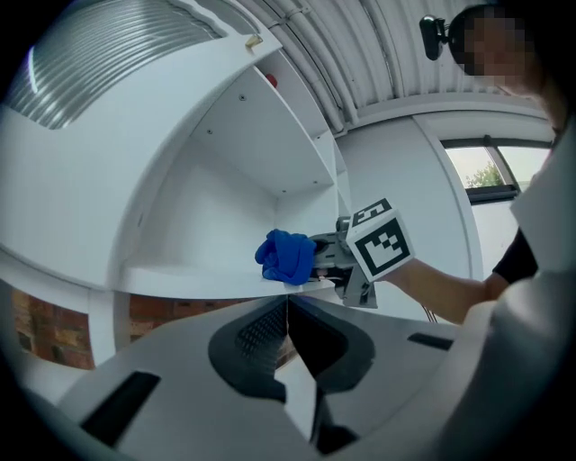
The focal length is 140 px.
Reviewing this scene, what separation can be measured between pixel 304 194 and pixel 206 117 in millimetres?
380

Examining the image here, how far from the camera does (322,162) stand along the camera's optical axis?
348mm

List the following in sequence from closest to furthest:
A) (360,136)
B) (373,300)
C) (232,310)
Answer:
1. (232,310)
2. (373,300)
3. (360,136)

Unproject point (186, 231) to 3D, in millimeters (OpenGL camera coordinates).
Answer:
(-233, -6, -272)

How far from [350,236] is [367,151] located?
137.8 centimetres

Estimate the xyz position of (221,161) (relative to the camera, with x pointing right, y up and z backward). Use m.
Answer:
(-0.194, 0.200, -0.353)

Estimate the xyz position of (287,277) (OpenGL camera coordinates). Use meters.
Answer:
(0.000, -0.064, -0.173)

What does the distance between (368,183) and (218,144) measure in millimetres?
1119

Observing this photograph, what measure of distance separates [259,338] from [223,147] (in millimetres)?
409

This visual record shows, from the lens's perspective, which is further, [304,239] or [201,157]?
[201,157]

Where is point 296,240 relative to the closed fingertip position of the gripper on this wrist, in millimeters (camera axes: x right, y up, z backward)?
(4, 38, -76)

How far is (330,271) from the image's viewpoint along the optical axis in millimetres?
174

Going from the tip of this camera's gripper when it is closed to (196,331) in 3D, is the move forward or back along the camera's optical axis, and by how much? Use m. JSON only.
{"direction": "back", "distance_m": 0.061}

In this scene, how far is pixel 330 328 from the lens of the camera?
0.061 meters

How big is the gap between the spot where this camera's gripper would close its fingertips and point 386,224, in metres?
0.110

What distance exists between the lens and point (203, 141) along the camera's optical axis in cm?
29.1

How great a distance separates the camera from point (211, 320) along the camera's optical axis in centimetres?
6.1

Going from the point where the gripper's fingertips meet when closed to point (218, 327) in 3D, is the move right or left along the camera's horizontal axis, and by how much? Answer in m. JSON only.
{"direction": "left", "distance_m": 0.044}

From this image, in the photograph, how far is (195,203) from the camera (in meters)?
0.293

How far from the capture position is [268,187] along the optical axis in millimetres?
491

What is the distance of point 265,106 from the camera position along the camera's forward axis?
21.2cm

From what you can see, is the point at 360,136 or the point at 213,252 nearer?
the point at 213,252

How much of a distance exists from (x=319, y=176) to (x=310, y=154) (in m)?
0.096

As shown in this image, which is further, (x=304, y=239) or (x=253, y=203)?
(x=253, y=203)

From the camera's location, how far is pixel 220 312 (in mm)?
72

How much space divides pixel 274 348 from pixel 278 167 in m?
0.411

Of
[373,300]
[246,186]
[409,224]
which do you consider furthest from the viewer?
[409,224]
